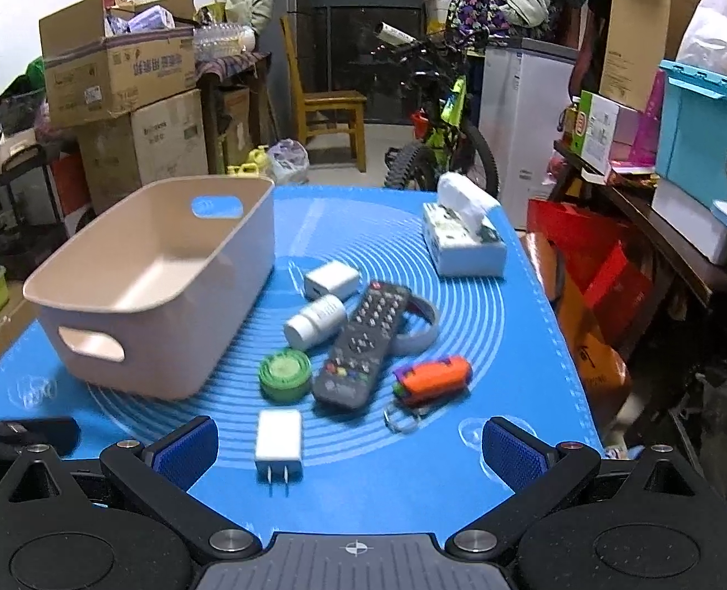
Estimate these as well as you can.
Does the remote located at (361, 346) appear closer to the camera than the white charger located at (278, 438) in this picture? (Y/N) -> N
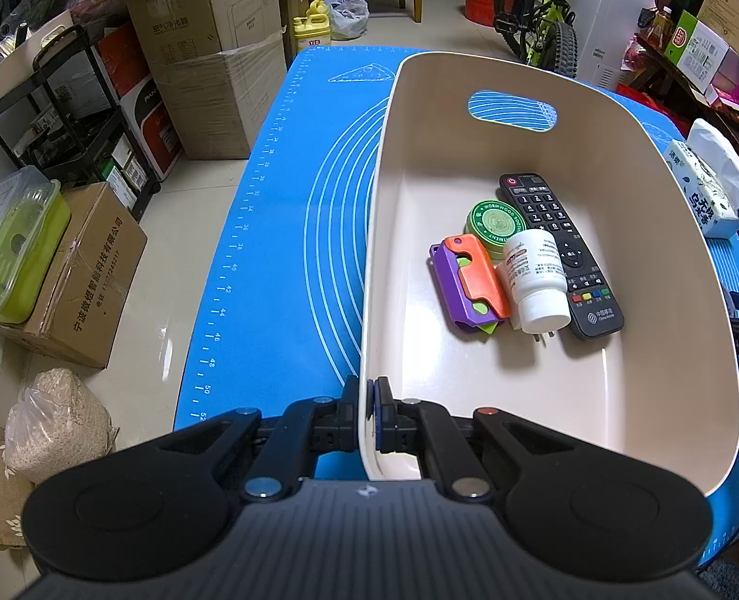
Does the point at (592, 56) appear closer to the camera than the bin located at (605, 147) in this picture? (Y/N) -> N
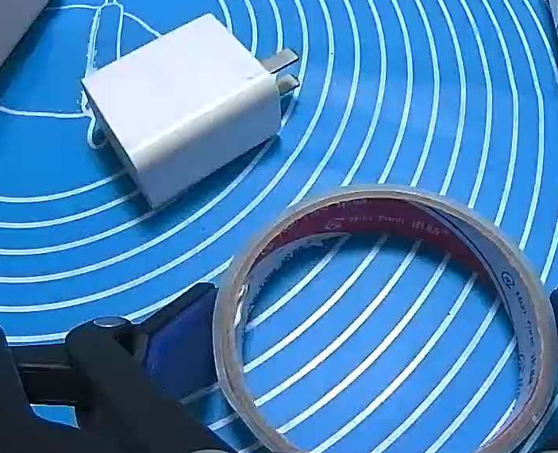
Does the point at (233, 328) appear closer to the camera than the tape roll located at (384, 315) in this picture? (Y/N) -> Y
